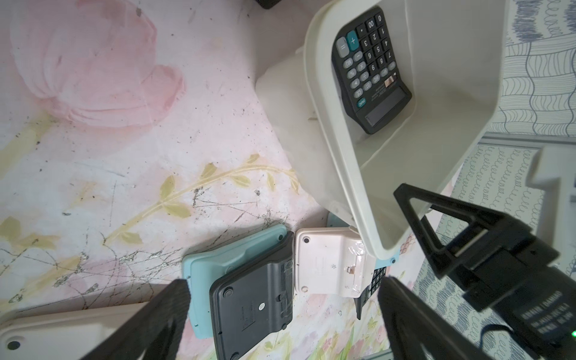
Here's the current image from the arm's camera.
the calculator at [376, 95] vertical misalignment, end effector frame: 5 centimeters up
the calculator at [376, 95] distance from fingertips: 31 centimeters
